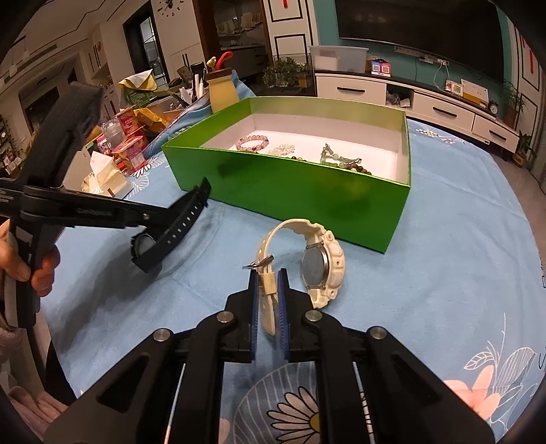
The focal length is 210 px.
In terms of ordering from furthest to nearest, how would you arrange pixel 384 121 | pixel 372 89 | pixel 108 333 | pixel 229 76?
1. pixel 372 89
2. pixel 229 76
3. pixel 384 121
4. pixel 108 333

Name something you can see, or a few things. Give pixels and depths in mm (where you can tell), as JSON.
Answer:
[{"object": "large dark television screen", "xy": [420, 34]}, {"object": "teal wall", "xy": [399, 65], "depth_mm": 1210}, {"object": "white watch", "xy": [317, 263], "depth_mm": 137}]

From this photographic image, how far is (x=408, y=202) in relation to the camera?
0.205m

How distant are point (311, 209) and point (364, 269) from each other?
0.069 m

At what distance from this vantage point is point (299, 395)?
0.327ft

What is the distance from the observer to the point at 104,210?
0.349 ft

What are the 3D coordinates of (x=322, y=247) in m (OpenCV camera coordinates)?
(0.035, 0.017, 0.136)

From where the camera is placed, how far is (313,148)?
307 millimetres

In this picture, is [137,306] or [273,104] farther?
[273,104]

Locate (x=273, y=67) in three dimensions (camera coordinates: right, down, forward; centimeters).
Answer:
(3.0, -145.3, 158.8)

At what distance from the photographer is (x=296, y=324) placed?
76mm

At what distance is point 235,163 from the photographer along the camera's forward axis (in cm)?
18.6

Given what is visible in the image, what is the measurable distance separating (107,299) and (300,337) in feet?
0.712

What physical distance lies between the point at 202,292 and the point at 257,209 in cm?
10.1

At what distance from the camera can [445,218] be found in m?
0.178

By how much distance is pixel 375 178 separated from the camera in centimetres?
12.4

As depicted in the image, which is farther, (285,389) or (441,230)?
(441,230)

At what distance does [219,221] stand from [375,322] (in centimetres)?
18.1
